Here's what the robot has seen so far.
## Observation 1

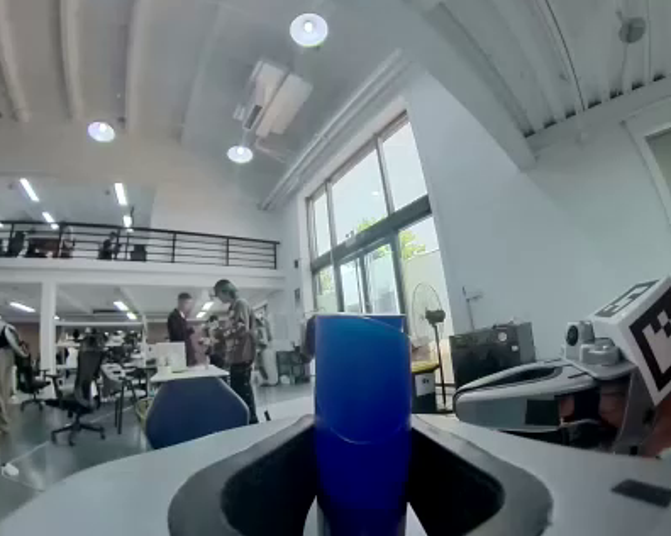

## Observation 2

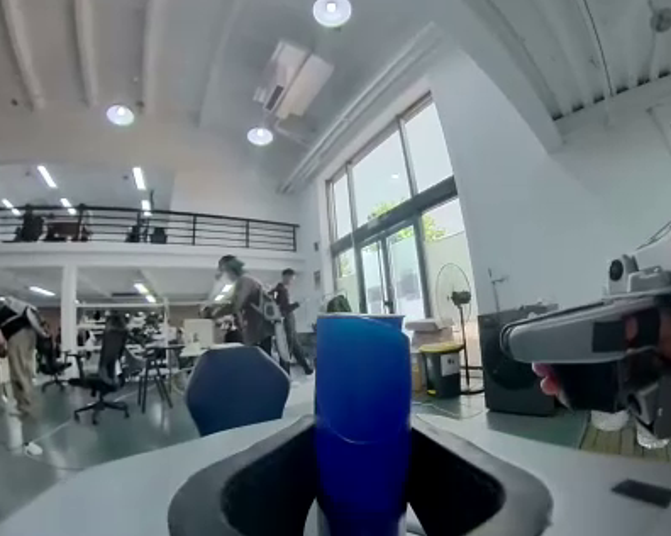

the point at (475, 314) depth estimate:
2.9 m.
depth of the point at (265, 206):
6.7 m.
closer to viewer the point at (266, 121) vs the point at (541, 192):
The point at (541, 192).
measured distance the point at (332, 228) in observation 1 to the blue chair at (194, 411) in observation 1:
4.8 m.
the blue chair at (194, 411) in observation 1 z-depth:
1.0 m.
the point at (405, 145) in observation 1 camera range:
4.0 m.
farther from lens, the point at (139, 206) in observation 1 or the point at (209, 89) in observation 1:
The point at (139, 206) in observation 1.
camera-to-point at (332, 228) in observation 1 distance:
5.5 m.
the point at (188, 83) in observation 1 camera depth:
4.6 m.
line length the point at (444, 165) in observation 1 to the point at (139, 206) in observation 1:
7.4 m.
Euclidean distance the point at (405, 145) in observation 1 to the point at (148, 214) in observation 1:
6.5 m.
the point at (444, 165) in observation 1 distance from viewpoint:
3.0 m.
